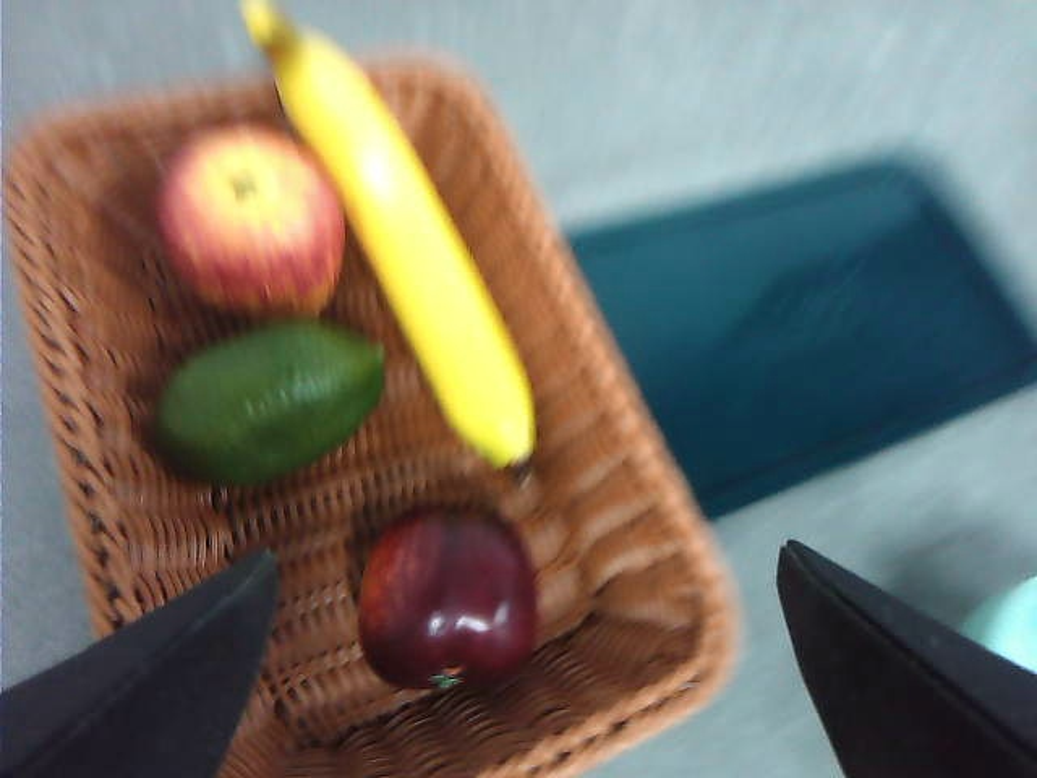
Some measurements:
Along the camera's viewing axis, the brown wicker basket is 247 millimeters out.
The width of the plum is 62 millimeters.
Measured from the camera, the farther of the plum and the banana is the banana.
